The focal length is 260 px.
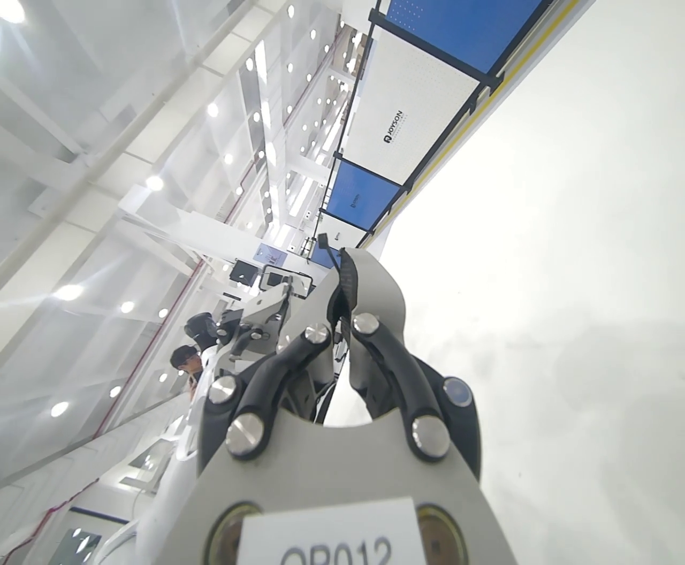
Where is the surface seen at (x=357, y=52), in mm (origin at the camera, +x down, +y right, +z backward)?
(-6697, 347, -7399)

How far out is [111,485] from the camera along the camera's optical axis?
569.2 cm

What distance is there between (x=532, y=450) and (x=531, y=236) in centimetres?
15.9

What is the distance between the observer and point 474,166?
35.9 centimetres

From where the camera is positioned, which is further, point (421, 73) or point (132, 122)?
point (132, 122)

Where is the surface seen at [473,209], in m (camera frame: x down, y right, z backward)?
(-0.079, 0.167, -0.313)

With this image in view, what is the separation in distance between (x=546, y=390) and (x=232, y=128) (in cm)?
805.9

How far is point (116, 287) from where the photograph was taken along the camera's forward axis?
18.270 feet

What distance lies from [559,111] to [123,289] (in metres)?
7.848

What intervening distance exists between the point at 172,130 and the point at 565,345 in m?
7.154

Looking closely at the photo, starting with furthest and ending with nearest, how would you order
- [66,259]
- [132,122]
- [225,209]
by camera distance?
1. [225,209]
2. [132,122]
3. [66,259]

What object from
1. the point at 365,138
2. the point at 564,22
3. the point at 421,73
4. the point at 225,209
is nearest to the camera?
the point at 564,22

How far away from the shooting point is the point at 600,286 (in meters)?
0.144

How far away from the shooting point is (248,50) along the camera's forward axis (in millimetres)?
5678

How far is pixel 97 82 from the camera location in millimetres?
4397

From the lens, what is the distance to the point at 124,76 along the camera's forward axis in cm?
472.2

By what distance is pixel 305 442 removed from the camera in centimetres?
6.5

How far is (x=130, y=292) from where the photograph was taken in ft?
19.309

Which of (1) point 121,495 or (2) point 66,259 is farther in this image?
(1) point 121,495

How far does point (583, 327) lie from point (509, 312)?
0.054 meters

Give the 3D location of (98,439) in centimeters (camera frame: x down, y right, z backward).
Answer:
(413.8, -603.7, -574.5)

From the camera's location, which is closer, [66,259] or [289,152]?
[66,259]

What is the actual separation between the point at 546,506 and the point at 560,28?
86.62 inches
